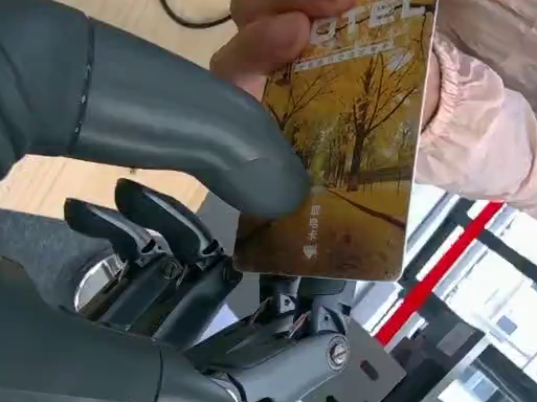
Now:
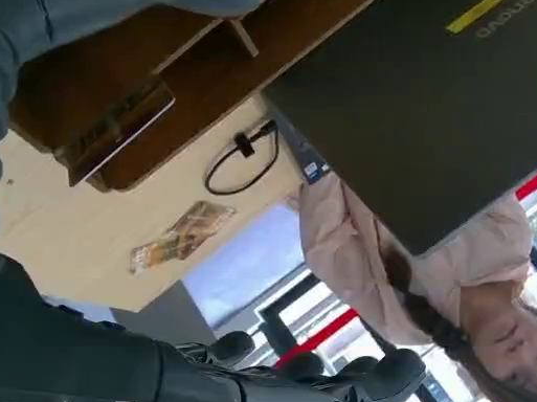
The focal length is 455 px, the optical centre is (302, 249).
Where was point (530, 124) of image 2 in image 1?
out of view
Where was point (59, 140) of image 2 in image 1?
out of view
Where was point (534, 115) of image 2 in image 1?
out of view
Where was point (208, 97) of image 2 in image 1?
out of view
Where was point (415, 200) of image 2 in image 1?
out of view
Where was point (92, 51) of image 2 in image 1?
out of view
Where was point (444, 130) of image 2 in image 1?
out of view
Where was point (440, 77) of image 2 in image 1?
out of view
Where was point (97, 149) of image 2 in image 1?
out of view
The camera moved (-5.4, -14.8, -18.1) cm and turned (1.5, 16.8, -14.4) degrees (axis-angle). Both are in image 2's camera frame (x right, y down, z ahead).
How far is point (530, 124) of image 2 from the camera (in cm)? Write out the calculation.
In image 1: out of view, so can't triangulate
Depth by eye ≈ 28.6 cm
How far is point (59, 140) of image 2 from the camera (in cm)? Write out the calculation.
In image 1: out of view, so can't triangulate
Depth by eye ≈ 20.1 cm
